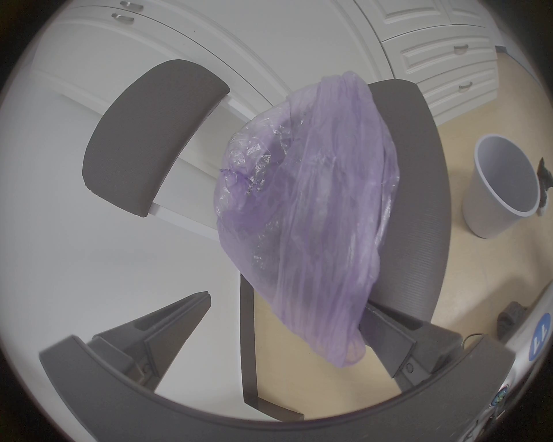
**what depth is the surface at <160, 287> at
(Unit: cm)**
47.3 cm

**Need depth of the surface at <222, 266> from the camera. (Unit: cm)**
73.7 cm

**The surface at <199, 141> and the surface at <257, 355>: which of them is farther from the lens?**
the surface at <257, 355>

**Need to know if the surface at <232, 183> is further from the camera than the surface at <215, 244>. (Y/N)**
N

**What depth would a depth sensor at the camera report for the surface at <294, 97>, in cm?**
22.2 cm

**Estimate the real-world distance between the surface at <222, 266> and the surface at <215, 244>. (Unit: cm)**
12.3 cm

**Estimate the true distance between the surface at <160, 287> and the surface at <199, 141>. (Unit: cm)**
59.1 cm

